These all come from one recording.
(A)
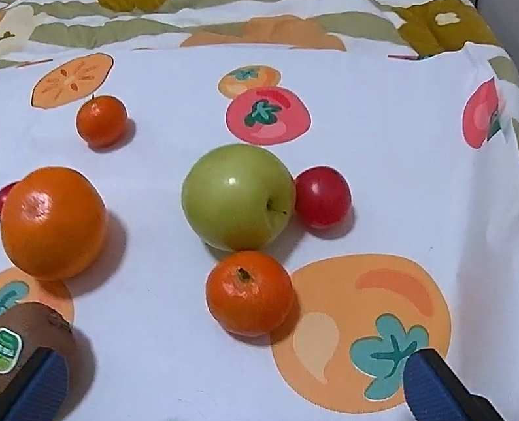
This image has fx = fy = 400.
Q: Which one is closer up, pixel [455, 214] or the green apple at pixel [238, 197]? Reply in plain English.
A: The green apple at pixel [238, 197] is the nearer one.
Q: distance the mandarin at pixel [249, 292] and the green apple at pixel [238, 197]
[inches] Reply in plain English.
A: approx 1.6in
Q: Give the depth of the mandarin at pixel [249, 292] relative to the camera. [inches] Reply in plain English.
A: Close to 6.5in.
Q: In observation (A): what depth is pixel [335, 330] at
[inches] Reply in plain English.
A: The depth is 7.1in.
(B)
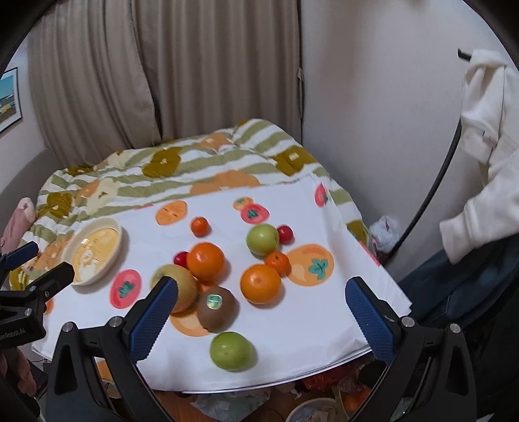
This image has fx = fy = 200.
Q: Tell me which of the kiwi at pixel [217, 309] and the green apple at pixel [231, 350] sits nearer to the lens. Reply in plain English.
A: Going with the green apple.
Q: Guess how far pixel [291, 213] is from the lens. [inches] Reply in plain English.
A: Around 16.3in.
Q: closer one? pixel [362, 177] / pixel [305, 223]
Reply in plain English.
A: Pixel [305, 223], I think.
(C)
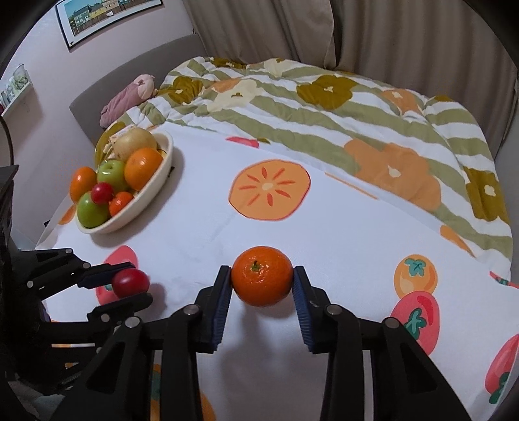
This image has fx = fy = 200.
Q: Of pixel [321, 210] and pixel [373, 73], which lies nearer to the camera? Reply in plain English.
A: Pixel [321, 210] is closest.
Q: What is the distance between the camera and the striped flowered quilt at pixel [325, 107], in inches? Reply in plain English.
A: Depth: 23.3in.
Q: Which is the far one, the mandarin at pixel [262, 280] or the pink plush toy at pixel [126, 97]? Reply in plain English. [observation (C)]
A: It would be the pink plush toy.
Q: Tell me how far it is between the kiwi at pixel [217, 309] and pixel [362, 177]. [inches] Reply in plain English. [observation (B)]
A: roughly 35.1in
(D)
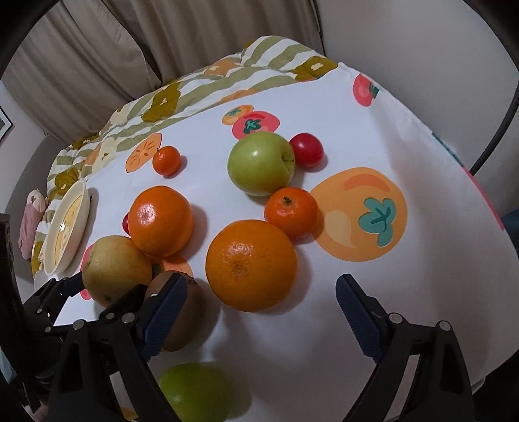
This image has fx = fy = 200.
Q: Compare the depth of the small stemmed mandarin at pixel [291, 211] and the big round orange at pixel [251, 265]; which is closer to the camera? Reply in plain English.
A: The big round orange.
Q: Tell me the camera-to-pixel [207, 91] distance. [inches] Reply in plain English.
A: Estimated at 24.4in.
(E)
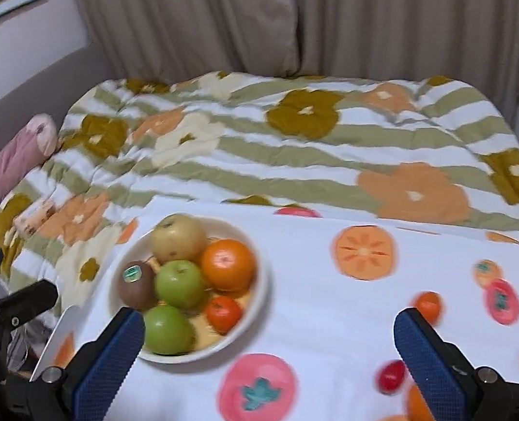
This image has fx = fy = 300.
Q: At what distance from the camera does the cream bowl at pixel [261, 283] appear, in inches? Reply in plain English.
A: 11.8in.
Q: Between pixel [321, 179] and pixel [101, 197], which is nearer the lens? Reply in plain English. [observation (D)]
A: I'd say pixel [321, 179].
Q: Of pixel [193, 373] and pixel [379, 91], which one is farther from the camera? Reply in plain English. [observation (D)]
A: Pixel [379, 91] is the farther one.
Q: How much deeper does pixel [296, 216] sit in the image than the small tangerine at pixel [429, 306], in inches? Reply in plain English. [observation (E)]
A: About 6.3in further away.
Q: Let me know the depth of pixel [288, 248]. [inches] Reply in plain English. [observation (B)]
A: That's 13.8in.
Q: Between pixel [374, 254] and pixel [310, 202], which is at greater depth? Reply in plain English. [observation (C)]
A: Pixel [310, 202] is the more distant one.
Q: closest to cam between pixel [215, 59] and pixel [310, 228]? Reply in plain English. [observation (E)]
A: That's pixel [310, 228].
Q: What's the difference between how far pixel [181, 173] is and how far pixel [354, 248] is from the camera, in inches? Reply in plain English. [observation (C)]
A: My estimate is 3.7in.
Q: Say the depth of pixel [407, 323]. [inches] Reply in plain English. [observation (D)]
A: Roughly 2.2in.
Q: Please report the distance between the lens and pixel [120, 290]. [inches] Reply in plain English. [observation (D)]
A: It's roughly 4.8in from the lens.
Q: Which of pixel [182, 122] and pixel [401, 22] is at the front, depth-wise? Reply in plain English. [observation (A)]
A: Going with pixel [182, 122].
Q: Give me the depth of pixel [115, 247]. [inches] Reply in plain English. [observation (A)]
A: I'd say 8.5in.
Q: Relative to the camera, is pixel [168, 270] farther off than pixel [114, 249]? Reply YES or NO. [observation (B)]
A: NO
